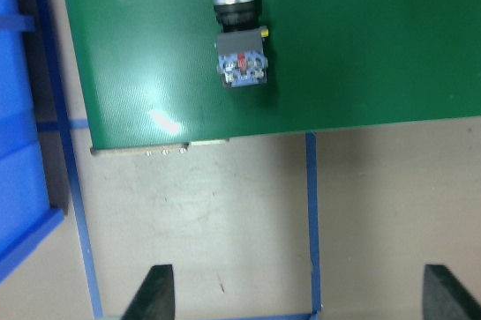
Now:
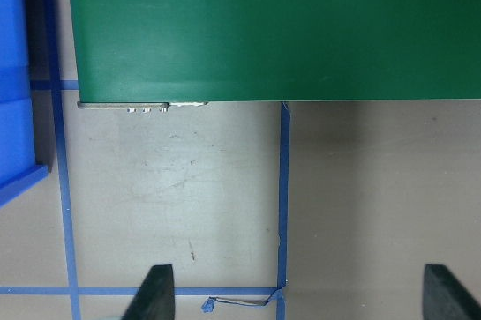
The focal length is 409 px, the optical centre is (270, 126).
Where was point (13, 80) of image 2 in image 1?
[19, 127]
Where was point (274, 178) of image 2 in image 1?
[301, 203]
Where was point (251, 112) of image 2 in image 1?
[273, 138]
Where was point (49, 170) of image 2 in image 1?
[65, 213]
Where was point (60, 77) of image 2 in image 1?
[68, 116]
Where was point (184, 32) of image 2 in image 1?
[198, 66]
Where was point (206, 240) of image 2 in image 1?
[235, 271]
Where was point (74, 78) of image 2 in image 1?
[83, 117]
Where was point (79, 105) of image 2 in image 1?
[92, 151]
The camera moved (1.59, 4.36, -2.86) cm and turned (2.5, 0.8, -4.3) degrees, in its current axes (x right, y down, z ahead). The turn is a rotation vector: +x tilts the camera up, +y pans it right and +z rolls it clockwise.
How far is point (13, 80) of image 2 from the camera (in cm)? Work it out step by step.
Match in image 1: (19, 127)
Lens distortion: small
Without the rotation = (19, 127) rotated by (-2.5, -0.8, 4.3) degrees = (11, 126)
Disparity in y = 126 − 80 = 46 px
Pixels from centre = 126 − 126 = 0 px
Depth = (focal length × move down − pixels from centre × move ahead) ÷ disparity = (409 × 4.36 − 0 × (-2.86)) ÷ 46 = (1783.24 − 0) ÷ 46 = 1783.24 ÷ 46 = 38.8 cm
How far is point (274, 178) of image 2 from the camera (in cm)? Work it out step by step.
Match in image 1: (301, 203)
Lens distortion: small
Without the rotation = (301, 203) rotated by (-2.5, -0.8, 4.3) degrees = (289, 223)
Disparity in y = 223 − 178 = 45 px
Pixels from centre = 223 − 126 = 97 px
Depth = (focal length × move down − pixels from centre × move ahead) ÷ disparity = (409 × 4.36 − 97 × (-2.86)) ÷ 45 = (1783.24 − (-277.42)) ÷ 45 = 2060.66 ÷ 45 = 45.8 cm
